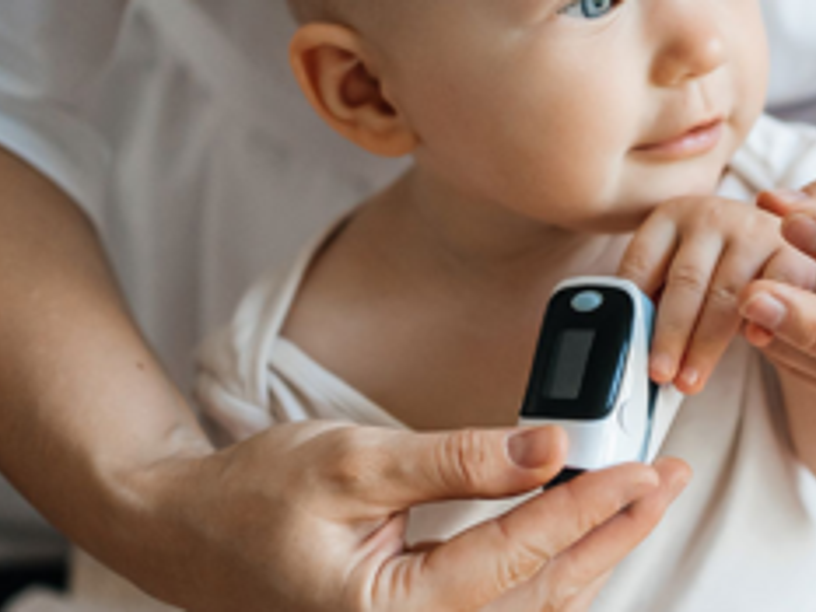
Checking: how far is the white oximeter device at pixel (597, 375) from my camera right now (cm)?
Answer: 42.2 cm.
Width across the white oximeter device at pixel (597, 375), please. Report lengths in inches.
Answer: Maybe 1.6 in.
